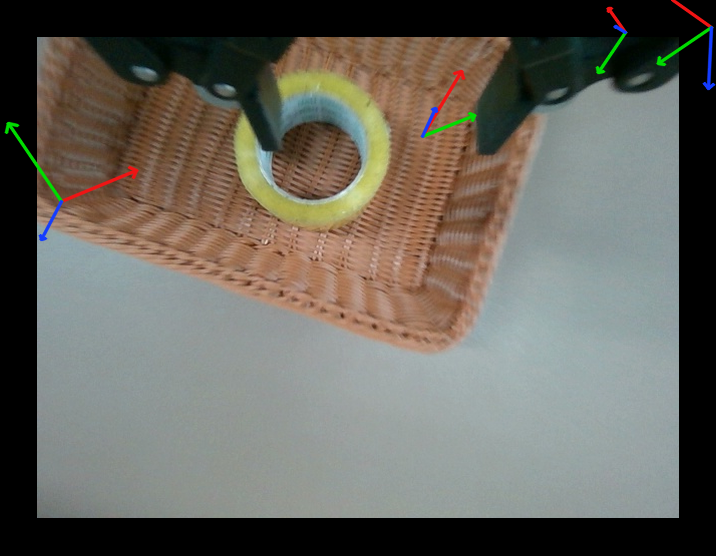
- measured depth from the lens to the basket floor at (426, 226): 34.1 cm
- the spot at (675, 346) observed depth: 35.5 cm
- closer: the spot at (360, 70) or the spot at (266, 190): the spot at (266, 190)
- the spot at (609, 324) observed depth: 35.2 cm
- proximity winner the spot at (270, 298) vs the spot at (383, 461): the spot at (270, 298)
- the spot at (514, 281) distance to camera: 34.9 cm
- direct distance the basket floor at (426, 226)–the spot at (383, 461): 21.3 cm
